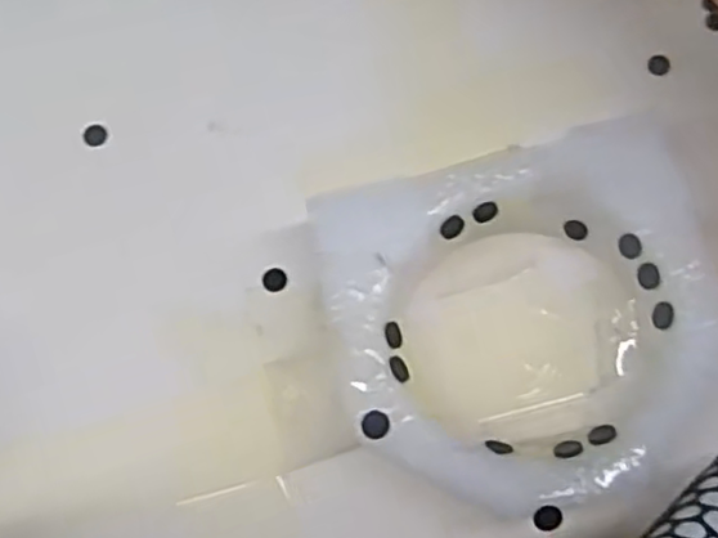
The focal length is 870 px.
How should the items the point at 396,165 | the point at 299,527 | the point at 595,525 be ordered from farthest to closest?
the point at 396,165 > the point at 299,527 > the point at 595,525

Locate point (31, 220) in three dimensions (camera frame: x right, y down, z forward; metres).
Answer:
(-0.142, -0.021, 0.390)

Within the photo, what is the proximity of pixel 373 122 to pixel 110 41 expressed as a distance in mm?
129

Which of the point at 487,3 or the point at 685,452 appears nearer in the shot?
the point at 685,452

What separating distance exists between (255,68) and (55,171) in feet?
0.33

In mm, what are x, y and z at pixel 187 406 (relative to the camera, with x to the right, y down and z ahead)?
(-69, 55, 357)

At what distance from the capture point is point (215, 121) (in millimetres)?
396

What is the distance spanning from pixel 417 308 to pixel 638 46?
0.17 m

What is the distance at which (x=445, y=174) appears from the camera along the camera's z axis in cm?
33.6

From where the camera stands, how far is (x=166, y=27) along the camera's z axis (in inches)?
16.06

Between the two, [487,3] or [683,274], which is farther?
[487,3]

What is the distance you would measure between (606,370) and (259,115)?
189 mm

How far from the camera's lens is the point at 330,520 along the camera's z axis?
33.5 centimetres

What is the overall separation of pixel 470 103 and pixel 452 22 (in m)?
0.04

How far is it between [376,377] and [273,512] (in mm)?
71

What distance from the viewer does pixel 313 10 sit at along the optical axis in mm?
406

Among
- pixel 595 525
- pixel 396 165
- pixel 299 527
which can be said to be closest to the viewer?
pixel 595 525

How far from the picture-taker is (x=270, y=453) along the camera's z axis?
1.132ft

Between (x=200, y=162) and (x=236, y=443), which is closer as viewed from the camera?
(x=236, y=443)

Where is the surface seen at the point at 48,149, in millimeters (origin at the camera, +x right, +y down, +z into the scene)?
(-137, -53, 397)

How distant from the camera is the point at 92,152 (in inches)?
15.62

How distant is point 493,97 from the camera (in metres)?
0.40

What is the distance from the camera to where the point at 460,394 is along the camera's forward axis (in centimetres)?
34.3
